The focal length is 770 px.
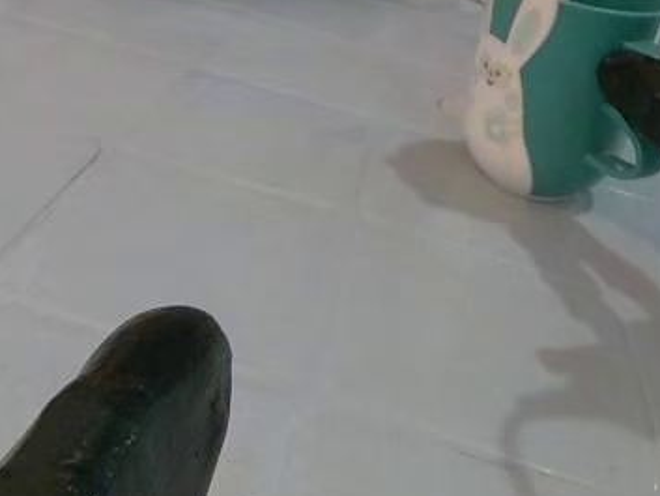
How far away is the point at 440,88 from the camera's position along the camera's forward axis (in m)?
0.465

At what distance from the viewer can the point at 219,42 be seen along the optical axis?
1.542 ft

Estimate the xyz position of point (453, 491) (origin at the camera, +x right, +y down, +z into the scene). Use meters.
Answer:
(0.033, 0.066, 0.199)

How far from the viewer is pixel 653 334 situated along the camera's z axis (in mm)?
276

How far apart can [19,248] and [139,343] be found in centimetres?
19.7

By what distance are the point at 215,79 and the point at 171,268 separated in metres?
0.180

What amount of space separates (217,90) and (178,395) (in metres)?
0.342

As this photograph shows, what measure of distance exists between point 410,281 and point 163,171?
116 mm

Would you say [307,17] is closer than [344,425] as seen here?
No

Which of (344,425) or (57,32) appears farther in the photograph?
(57,32)

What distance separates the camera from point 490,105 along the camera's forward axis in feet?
1.126

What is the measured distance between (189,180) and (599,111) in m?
0.174

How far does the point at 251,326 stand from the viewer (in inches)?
9.73

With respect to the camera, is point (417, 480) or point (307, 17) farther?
point (307, 17)

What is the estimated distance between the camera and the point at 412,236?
1.022 feet

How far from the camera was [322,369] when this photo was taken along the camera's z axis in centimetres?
23.4

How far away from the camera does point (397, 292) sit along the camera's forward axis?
27.6 centimetres

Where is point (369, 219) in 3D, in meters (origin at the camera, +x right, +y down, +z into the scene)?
(0.017, -0.011, 0.317)

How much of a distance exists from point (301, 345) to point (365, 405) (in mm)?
31

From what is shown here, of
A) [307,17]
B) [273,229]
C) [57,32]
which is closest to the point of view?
[273,229]

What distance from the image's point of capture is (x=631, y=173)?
31.6 centimetres

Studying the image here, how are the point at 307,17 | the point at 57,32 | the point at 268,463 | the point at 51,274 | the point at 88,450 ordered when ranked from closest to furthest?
the point at 88,450 → the point at 268,463 → the point at 51,274 → the point at 57,32 → the point at 307,17

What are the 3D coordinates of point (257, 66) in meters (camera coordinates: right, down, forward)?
(-0.040, -0.102, 0.447)
